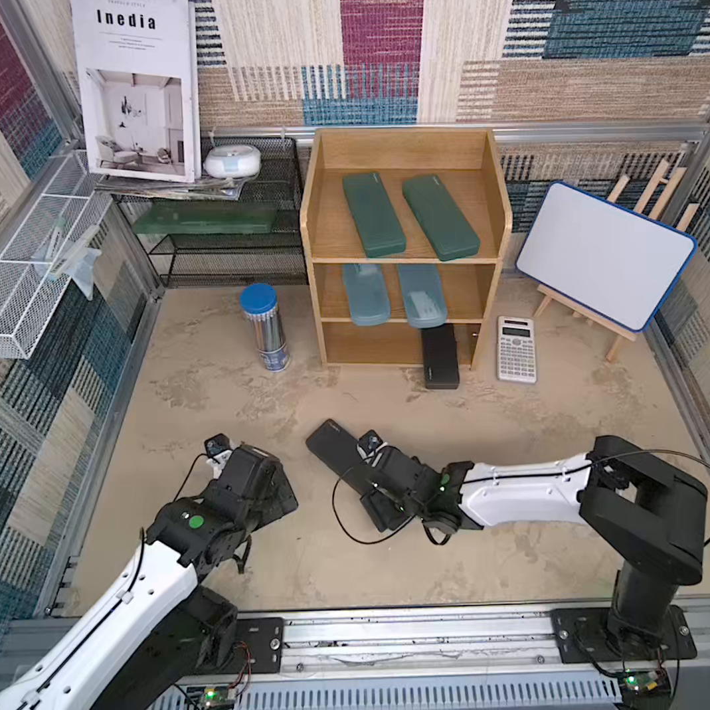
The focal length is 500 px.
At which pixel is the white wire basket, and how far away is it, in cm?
(6, 309), 72.2 cm
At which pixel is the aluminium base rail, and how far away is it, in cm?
(233, 651), 73.5 cm
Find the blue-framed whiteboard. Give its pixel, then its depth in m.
(625, 266), 0.934 m
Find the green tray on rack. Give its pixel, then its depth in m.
(161, 217), 1.008 m
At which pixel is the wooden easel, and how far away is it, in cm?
(617, 334), 103.2 cm
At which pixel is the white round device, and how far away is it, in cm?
(228, 161), 88.7 cm
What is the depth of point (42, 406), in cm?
86.0
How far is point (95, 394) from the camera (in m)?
1.023
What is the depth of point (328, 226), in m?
0.874
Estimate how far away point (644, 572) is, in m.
0.494
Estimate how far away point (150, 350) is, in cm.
111.3
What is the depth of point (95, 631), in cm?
46.3
